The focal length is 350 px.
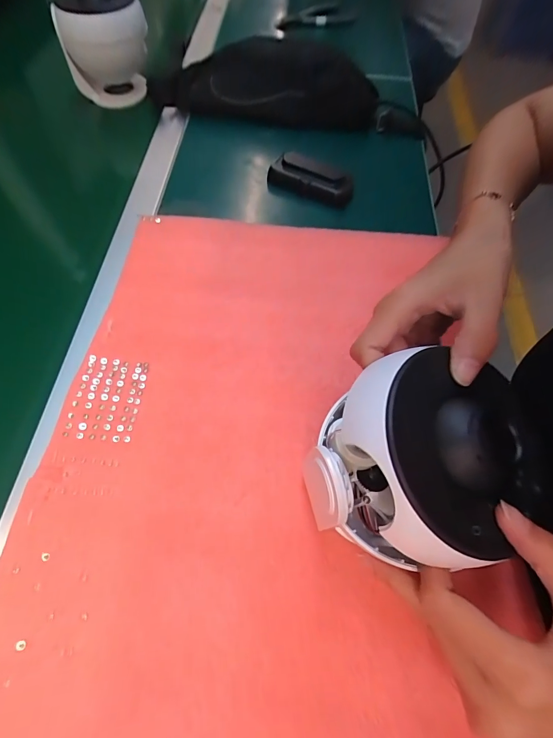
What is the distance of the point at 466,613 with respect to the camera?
0.516ft

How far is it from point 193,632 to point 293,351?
240 millimetres

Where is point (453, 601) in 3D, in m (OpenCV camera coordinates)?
(0.081, 0.109, 0.161)

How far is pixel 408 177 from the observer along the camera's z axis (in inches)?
21.33

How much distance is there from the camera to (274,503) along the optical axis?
26.5 cm

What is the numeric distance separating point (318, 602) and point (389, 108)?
619 mm

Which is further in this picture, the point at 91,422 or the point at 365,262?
the point at 365,262

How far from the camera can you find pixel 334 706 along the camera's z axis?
0.698 feet

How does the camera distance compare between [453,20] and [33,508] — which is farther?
[453,20]

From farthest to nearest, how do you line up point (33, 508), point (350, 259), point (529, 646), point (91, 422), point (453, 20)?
point (453, 20) > point (350, 259) > point (91, 422) > point (33, 508) > point (529, 646)

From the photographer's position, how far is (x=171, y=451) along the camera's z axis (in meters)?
0.279

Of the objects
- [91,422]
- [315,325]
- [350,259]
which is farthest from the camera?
[350,259]

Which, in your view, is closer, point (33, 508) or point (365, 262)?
point (33, 508)

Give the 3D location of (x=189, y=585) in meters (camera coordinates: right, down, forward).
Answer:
(-0.063, 0.154, 0.232)

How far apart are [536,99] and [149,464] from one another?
421mm

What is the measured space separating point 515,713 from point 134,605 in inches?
8.42

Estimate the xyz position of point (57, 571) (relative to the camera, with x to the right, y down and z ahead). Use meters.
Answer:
(-0.158, 0.146, 0.228)

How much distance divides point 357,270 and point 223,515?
28.7cm

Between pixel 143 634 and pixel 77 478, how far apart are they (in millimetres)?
123

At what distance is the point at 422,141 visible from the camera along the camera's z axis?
0.527 metres

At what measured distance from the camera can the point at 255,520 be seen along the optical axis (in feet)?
0.845

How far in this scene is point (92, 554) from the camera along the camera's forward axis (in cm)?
23.7

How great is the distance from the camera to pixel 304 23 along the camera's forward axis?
0.661 metres
